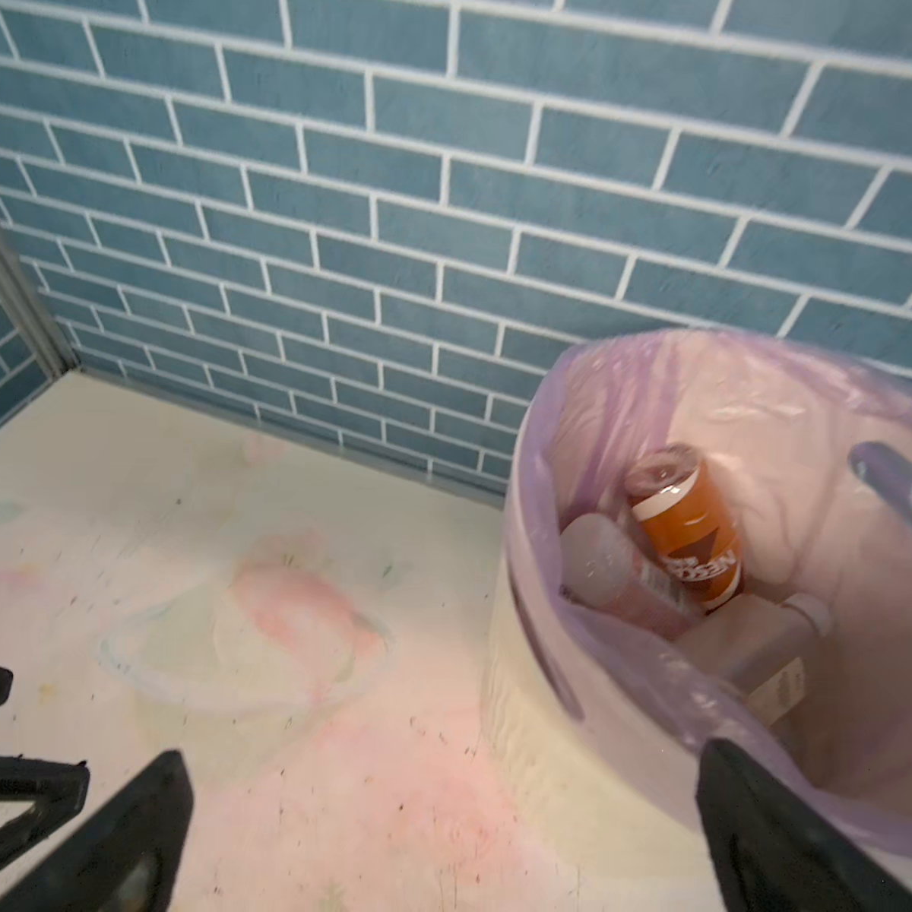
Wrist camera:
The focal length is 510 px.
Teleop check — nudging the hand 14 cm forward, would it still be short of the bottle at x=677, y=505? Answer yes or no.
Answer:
yes
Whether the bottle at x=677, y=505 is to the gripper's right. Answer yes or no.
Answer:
yes
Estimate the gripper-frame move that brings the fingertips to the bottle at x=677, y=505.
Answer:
right by 16.6 cm, down by 8.8 cm and forward by 24.6 cm
